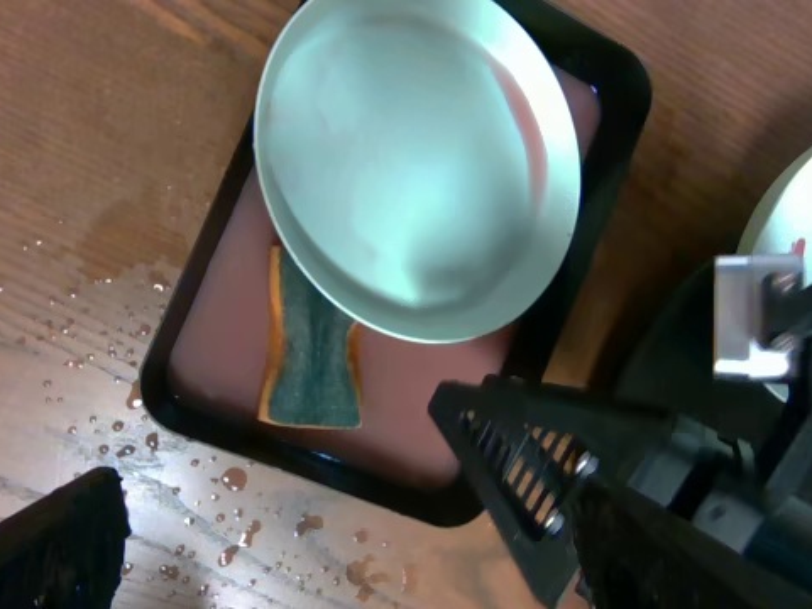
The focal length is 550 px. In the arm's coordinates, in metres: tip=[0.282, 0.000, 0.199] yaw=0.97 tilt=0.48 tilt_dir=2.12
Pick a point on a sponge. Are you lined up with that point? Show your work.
Sponge: at (310, 391)
Going straight down, the gripper lands at: (271, 361)
Gap right in the picture ≈ 0.019 m
Gap up in the picture ≈ -0.014 m
Picture right, in the arm's axes = (cos(yaw), sin(yaw)) = (cos(0.97), sin(0.97)) = (0.565, 0.825)
Picture up, in the arm's axes = (-sin(yaw), cos(yaw)) = (-0.825, 0.565)
Move = gap right × picture right + gap up × picture up = 0.019 × (0.565, 0.825) + (-0.014) × (-0.825, 0.565) = (0.022, 0.008) m
Target = tip + move = (0.282, 0.000) + (0.022, 0.008) = (0.304, 0.008) m
Distance to move = √(0.022² + 0.008²) = 0.023 m
Lined up (within 0.02 m)? 0.023 ≥ 0.02, so no
